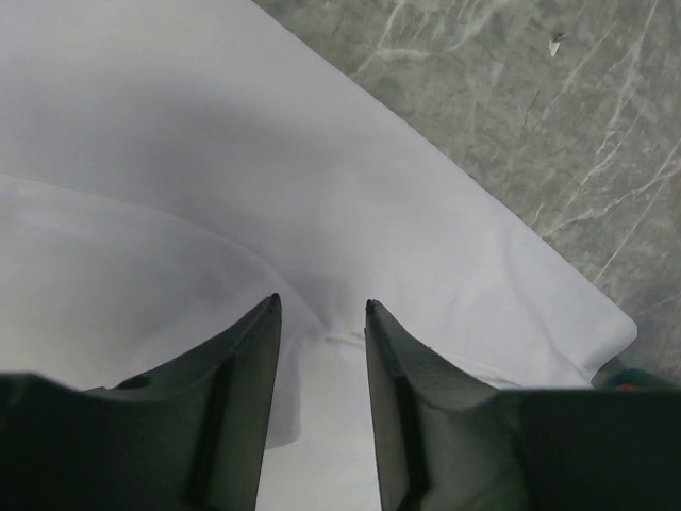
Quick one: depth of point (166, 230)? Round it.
about 16 centimetres

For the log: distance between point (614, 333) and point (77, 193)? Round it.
about 47 centimetres

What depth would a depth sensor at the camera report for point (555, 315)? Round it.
about 34 centimetres

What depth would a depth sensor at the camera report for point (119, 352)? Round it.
about 16 centimetres

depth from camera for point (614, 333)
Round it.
about 42 centimetres

